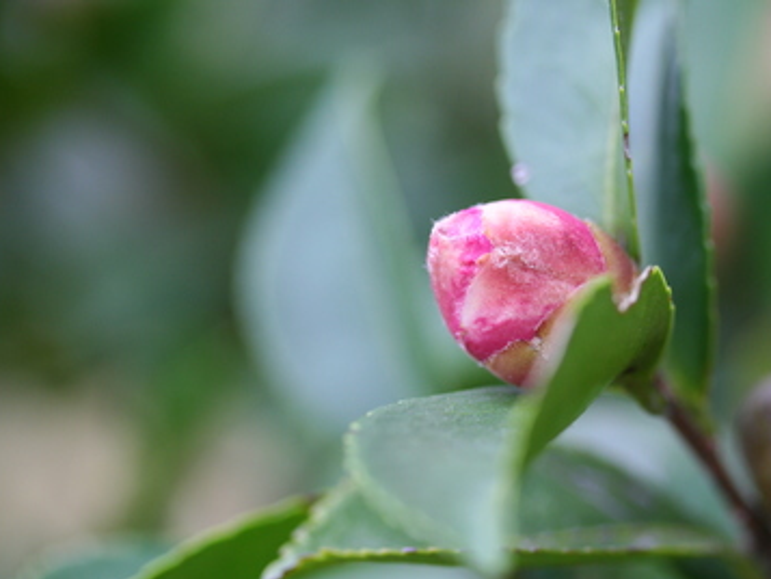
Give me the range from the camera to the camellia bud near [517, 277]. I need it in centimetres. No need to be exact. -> 15
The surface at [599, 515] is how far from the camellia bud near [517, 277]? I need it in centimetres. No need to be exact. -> 4
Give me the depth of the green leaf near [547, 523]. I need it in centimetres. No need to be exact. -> 18
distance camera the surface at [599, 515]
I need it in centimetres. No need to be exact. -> 19
